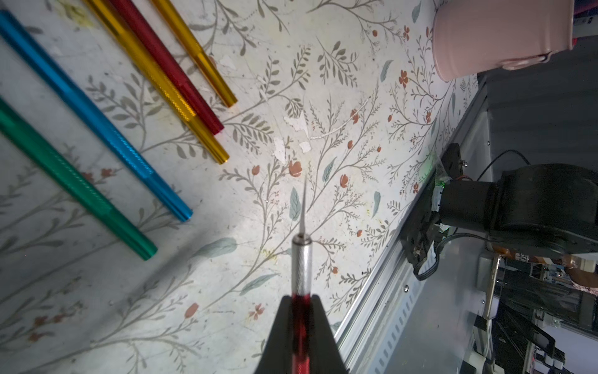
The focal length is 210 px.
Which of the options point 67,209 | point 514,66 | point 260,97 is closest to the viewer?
point 67,209

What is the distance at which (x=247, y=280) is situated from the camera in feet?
0.452

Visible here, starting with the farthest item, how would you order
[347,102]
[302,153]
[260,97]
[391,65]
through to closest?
[391,65] > [347,102] > [302,153] > [260,97]

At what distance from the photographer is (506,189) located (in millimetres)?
241

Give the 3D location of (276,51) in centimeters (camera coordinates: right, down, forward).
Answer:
(-1.4, -8.3, 13.7)

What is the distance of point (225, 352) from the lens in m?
0.133

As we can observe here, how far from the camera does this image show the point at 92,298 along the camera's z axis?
9.2 centimetres

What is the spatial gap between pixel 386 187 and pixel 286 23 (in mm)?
175

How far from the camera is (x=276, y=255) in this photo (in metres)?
0.150

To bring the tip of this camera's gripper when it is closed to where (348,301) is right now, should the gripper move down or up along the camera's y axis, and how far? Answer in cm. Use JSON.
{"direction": "down", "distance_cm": 5.6}

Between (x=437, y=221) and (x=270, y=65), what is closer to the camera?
(x=270, y=65)

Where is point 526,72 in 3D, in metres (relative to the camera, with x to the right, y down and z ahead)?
(0.426, -0.200, 0.390)

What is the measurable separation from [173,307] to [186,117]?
0.094 meters

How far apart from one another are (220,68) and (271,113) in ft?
0.123

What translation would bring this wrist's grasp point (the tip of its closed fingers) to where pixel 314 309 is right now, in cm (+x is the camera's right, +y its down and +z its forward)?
(0.6, -0.5, -1.3)

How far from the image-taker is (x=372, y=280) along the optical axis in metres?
0.233

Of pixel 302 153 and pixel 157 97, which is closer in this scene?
pixel 157 97

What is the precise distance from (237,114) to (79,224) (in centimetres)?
8.7

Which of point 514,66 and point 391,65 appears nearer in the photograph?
point 391,65

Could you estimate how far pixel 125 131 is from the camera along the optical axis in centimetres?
9.4

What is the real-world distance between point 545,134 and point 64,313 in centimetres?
70.3

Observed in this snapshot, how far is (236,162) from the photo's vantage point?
0.127 meters

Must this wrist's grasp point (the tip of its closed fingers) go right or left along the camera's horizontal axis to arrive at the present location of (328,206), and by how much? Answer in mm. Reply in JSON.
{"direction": "right", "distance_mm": 26}

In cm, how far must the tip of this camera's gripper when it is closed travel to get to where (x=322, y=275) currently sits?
9.1

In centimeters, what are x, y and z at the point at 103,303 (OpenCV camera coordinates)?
(-8.8, 4.9, 9.5)

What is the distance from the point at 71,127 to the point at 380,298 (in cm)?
28.5

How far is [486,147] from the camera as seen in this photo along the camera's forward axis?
0.478 m
